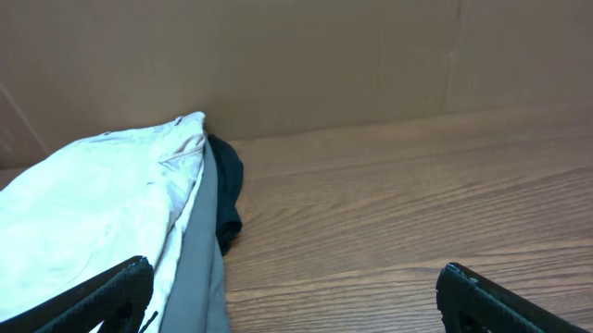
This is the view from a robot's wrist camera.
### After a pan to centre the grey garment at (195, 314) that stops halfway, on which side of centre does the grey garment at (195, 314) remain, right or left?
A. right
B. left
B

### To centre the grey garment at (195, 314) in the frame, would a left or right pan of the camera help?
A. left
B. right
A

